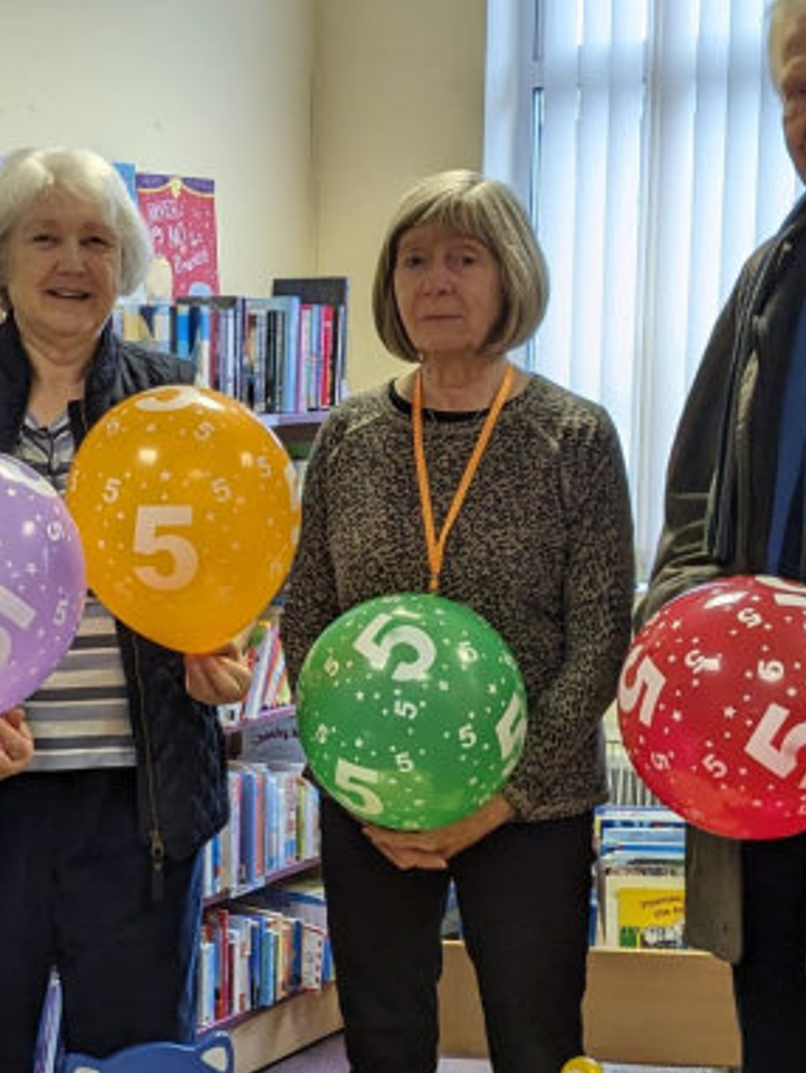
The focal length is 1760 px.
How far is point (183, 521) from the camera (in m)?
2.105
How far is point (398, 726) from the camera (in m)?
2.033
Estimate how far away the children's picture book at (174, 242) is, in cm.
422.7
